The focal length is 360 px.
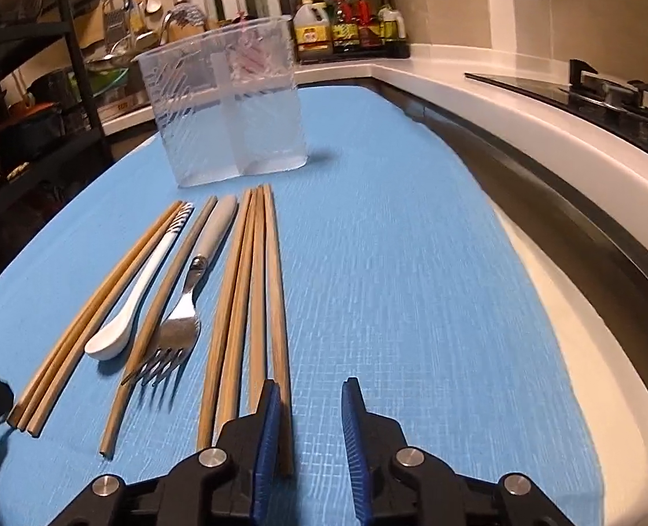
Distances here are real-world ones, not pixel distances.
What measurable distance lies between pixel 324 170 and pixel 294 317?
7.79 inches

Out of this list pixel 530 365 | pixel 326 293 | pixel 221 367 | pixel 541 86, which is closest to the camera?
pixel 530 365

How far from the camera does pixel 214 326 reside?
16.4 cm

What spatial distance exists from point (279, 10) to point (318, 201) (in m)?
1.491

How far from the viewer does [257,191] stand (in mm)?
288

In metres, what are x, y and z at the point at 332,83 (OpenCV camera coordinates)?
(0.029, -0.507, 0.909)

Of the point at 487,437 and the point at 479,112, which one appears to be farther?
the point at 479,112

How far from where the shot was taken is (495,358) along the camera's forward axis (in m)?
0.133

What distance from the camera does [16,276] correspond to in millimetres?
266

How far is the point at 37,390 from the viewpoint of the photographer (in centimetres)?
13.7

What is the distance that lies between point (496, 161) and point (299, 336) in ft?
1.145

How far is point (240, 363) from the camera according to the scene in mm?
145

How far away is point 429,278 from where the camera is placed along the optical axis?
18.0 centimetres

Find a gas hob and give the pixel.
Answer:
(623, 94)

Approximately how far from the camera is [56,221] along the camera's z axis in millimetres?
369

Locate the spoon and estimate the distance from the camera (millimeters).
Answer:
(134,302), 186 millimeters

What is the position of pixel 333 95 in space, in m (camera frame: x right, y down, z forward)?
(0.021, -0.330, 0.643)

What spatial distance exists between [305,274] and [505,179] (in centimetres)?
27.5

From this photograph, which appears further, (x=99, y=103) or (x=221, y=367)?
(x=99, y=103)
